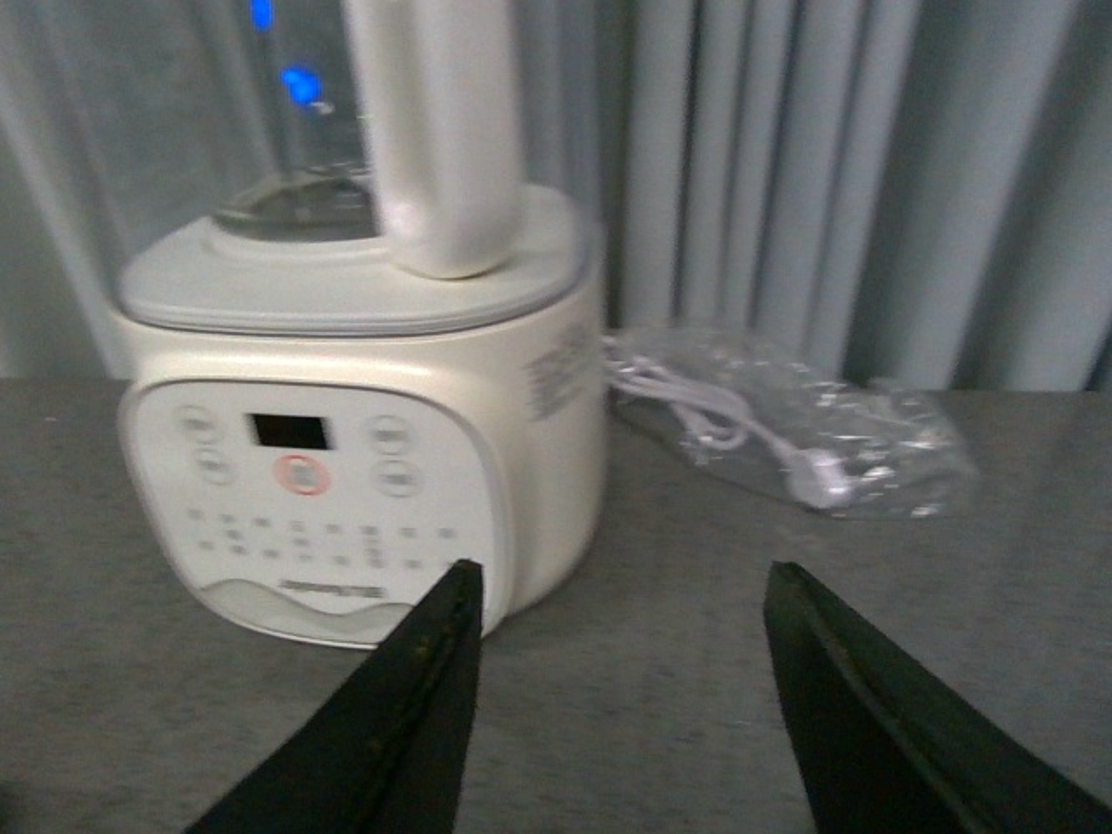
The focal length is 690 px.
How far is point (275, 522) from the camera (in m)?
0.27
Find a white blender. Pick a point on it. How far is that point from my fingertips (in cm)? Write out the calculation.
Where the fingertips would meet: at (611, 582), depth ≈ 10.0 cm
White blender: at (360, 409), depth ≈ 23.4 cm
Forward = object depth - fingertip depth = 23.4 - 10.0 = 13.4 cm
Right of the fingertips ≈ -7.5 cm
Down from the fingertips ≈ -2.8 cm
Distance = √(forward² + right² + down²) = √(13.4² + (-7.5)² + (-2.8)²) = 15.6 cm
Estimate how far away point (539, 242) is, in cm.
27.9
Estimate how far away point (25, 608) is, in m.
0.36
